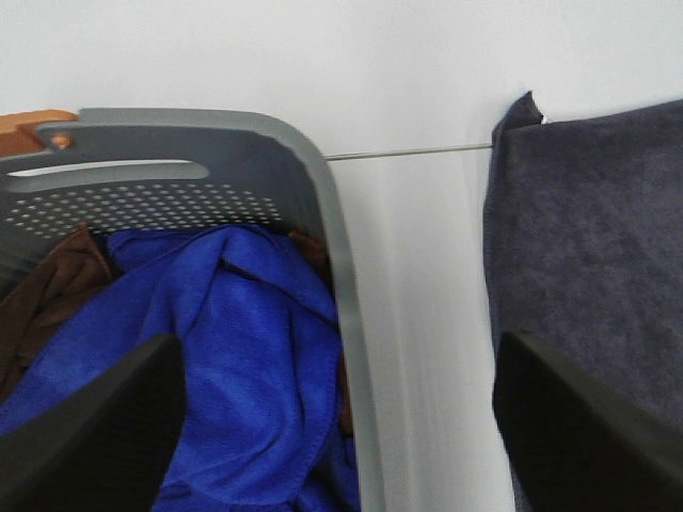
**How far does the arm still need to advance before the fingertips are even with the blue cloth seen at x=235, y=341? (in metres)**
Approx. 0.189 m

**find the forward offset of the towel seen at x=598, y=246 from the fingertips along the tool axis
(in metres)**
Approx. 0.286 m

**Straight-line distance, gripper fingertips to the brown cloth seen at x=43, y=299? (in metres)**
Approx. 0.318 m

**The blue cloth seen at x=235, y=341, left of the hand or right of it?**
Left

